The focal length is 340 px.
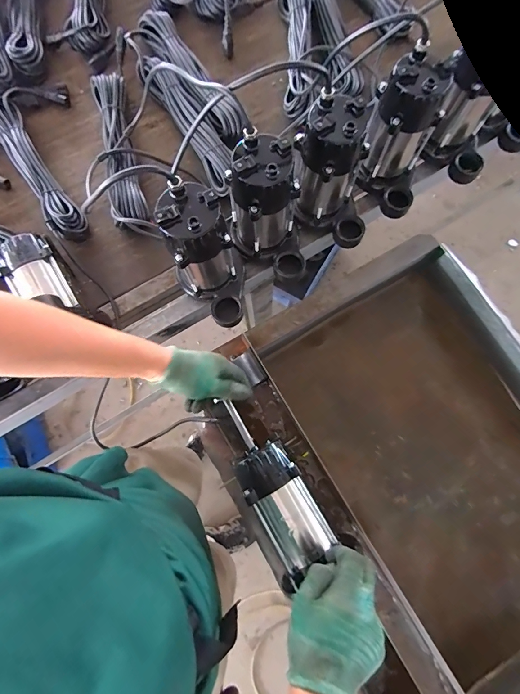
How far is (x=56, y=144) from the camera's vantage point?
2.343 feet

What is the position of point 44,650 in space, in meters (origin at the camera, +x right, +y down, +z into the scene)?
(-0.119, 0.167, 0.185)

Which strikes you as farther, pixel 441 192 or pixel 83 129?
pixel 441 192

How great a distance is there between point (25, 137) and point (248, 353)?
0.599m

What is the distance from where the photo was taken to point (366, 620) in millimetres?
347

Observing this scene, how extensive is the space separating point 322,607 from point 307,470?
228mm

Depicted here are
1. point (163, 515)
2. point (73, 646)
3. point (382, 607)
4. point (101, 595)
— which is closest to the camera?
point (73, 646)

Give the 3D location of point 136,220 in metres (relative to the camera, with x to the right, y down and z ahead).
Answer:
(-0.218, -0.223, 0.596)

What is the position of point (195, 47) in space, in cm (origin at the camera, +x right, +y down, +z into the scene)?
(-15.1, -70.7, 79.4)

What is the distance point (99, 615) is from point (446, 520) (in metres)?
0.722

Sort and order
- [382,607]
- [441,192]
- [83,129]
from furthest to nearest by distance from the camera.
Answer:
[441,192], [83,129], [382,607]

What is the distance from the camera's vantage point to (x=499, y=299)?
150.3cm

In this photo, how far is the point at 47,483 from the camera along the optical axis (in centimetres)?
33.6

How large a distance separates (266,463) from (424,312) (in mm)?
548

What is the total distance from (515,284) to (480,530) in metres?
1.234

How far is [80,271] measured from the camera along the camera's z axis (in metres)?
0.649

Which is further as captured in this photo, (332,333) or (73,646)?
(332,333)

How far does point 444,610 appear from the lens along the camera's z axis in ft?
2.030

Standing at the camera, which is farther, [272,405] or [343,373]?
[343,373]

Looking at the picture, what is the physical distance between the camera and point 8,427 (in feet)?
1.948

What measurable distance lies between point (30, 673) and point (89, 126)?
0.841 m

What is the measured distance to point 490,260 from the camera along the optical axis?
4.798ft

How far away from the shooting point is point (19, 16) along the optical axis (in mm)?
696
